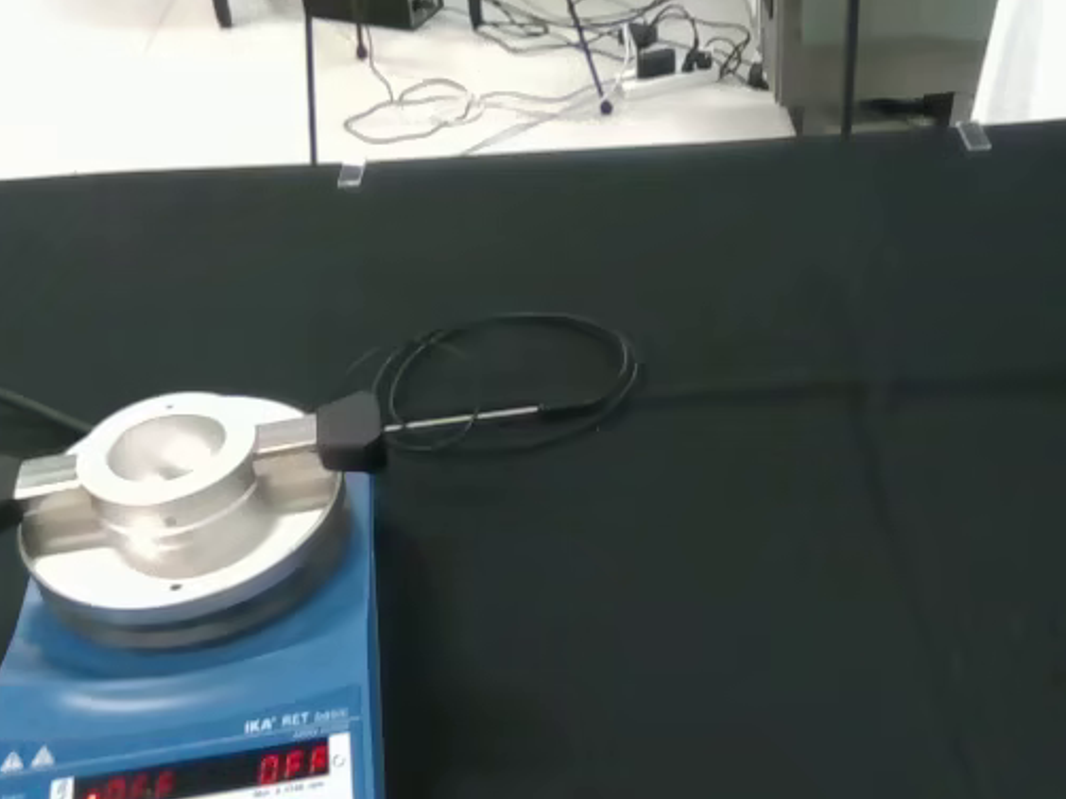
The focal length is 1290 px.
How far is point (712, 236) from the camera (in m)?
0.932
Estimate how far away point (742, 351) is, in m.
0.823
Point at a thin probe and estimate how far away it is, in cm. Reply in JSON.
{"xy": [495, 417], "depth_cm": 77.9}
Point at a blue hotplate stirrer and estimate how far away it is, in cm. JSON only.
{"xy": [185, 761], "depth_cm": 53.5}
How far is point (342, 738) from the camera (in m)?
0.541
